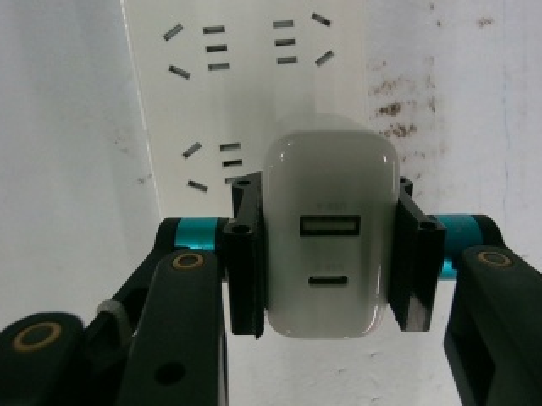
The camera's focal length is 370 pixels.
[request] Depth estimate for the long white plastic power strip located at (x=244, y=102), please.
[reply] 138 mm
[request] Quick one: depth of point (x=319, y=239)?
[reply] 90 mm
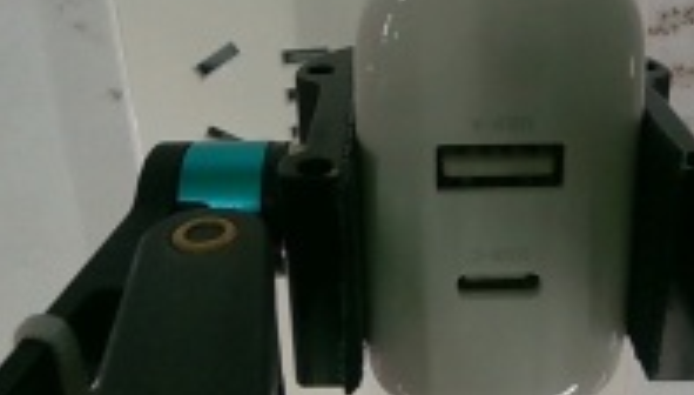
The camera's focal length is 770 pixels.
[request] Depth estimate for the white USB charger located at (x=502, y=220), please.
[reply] 90 mm
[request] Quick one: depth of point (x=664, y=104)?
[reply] 95 mm
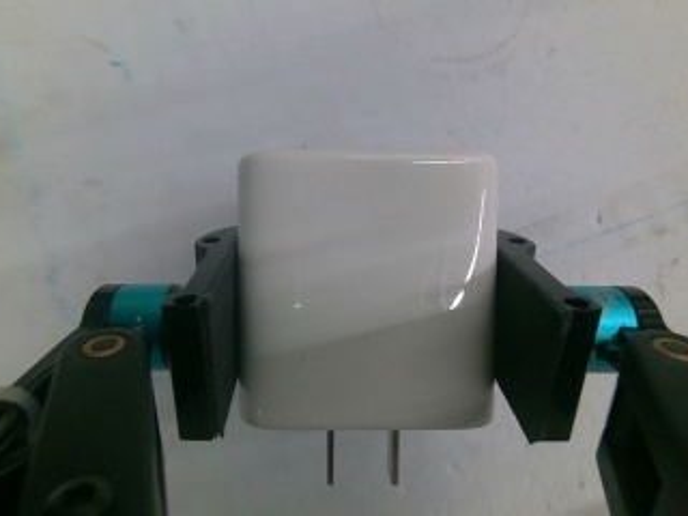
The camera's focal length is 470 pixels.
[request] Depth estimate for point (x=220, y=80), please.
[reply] 133 mm
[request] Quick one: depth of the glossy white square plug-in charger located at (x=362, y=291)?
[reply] 86 mm
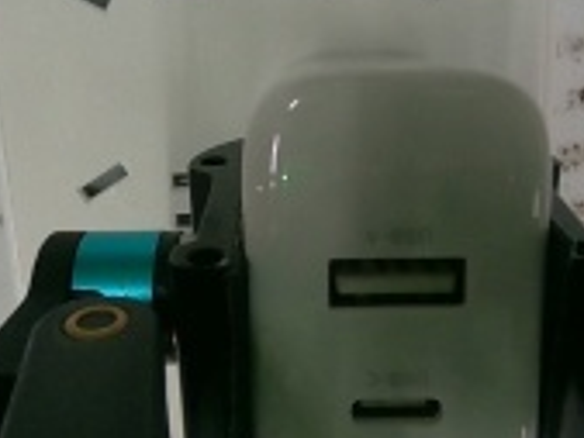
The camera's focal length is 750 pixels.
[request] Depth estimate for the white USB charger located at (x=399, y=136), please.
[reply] 82 mm
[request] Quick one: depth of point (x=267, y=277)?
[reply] 85 mm
